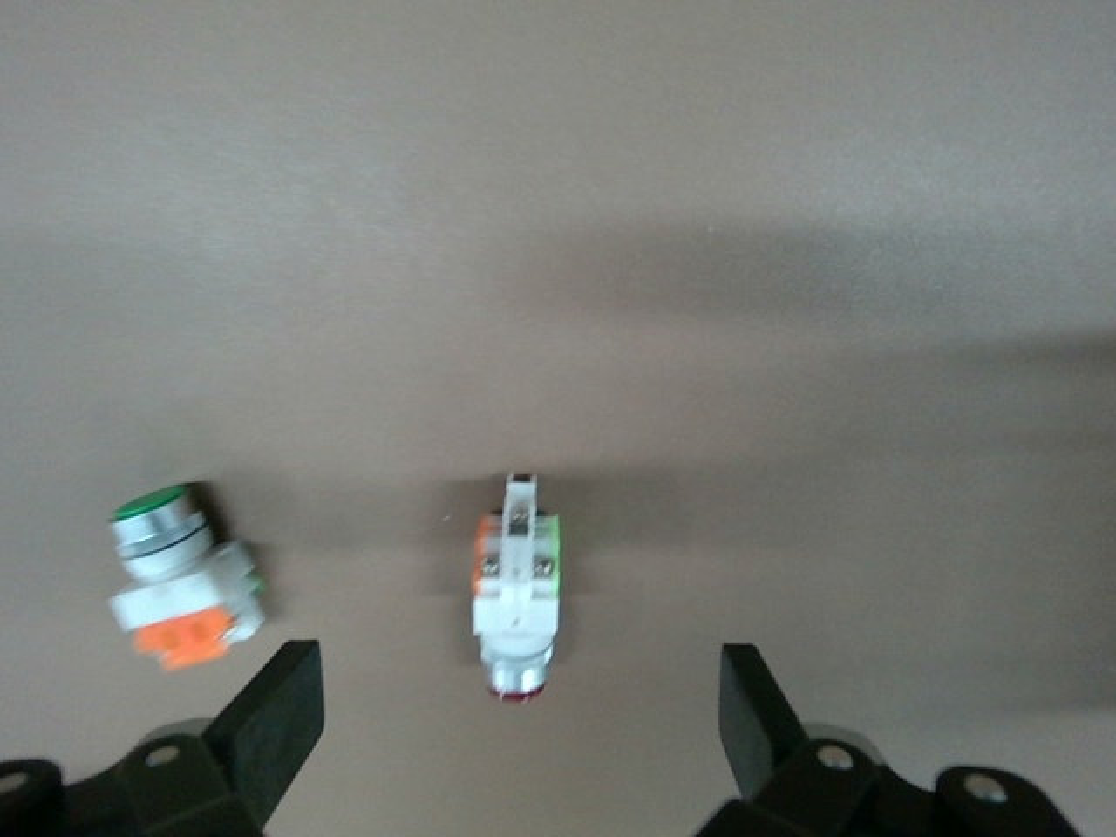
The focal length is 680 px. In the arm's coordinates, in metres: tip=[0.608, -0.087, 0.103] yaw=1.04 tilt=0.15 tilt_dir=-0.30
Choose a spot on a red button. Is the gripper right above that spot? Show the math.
Red button: at (518, 593)
Where the gripper would land: (526, 558)
Error right in the picture ≈ -0.004 m
Error up in the picture ≈ -0.014 m
Picture right, in the arm's axes = (cos(yaw), sin(yaw)) = (cos(1.04), sin(1.04)) = (0.506, 0.862)
Picture up, in the arm's axes = (-sin(yaw), cos(yaw)) = (-0.862, 0.506)
Move = error right * picture right + error up * picture up = -0.004 * (0.506, 0.862) + (-0.014) * (-0.862, 0.506) = (0.010, -0.011) m
New position = tip + move = (0.608, -0.087) + (0.010, -0.011) = (0.618, -0.098) m
Length of the move = sqrt(0.010^2 + (-0.011)^2) = 0.015 m
Lined up (within 0.02 m)? 0.015 < 0.02, so yes
